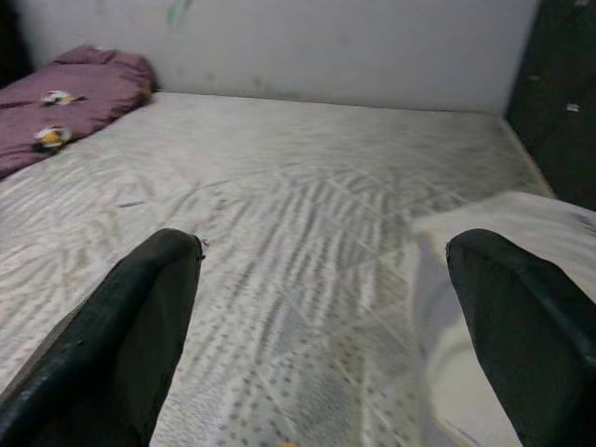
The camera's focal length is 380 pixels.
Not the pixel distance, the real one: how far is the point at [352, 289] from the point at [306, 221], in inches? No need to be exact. 8 in.
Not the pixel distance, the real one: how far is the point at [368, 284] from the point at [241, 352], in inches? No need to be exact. 9 in.
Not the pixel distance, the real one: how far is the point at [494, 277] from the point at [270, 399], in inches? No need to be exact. 17 in.
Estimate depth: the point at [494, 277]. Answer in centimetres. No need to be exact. 8 cm.
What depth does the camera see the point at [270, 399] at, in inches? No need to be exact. 18 in.
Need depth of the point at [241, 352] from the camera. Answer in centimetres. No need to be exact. 50 cm.
